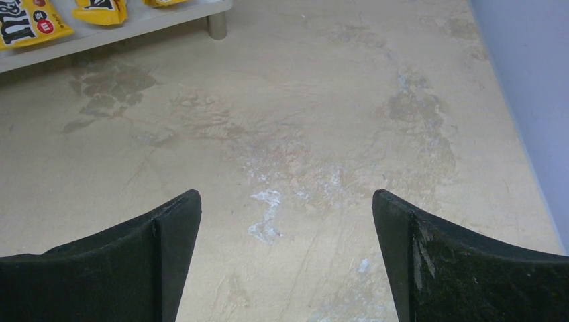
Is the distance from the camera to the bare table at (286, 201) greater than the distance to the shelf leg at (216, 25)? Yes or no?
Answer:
no
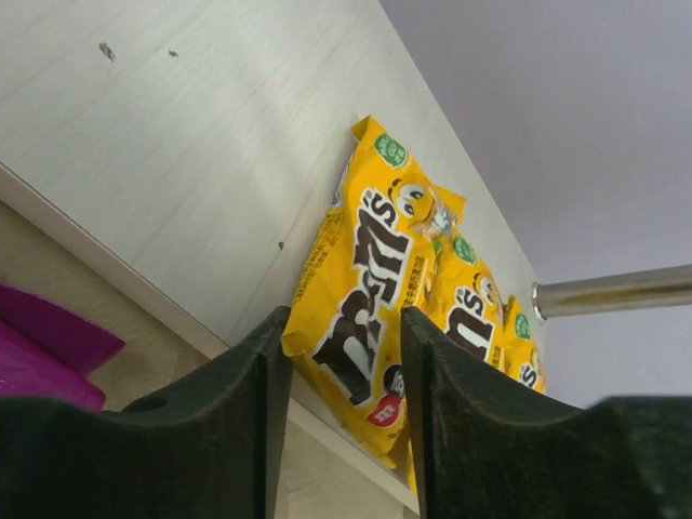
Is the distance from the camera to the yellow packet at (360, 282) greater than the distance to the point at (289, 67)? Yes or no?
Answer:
no
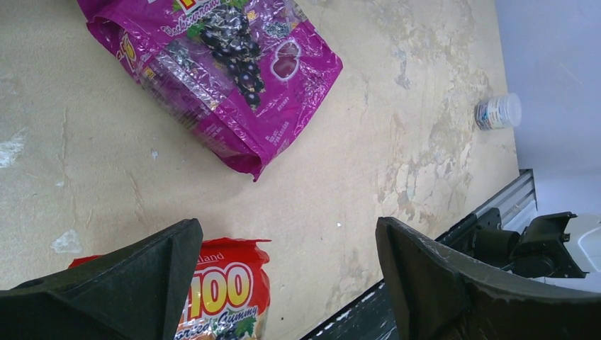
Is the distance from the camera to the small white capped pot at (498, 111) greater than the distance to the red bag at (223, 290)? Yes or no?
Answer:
yes
